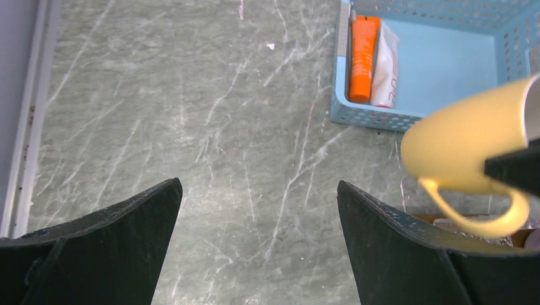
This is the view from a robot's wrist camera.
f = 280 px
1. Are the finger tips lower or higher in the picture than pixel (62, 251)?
higher
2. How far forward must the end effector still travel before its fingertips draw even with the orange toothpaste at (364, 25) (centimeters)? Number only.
34.6
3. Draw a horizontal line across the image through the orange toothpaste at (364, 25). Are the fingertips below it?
yes
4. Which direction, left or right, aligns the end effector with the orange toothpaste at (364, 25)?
right
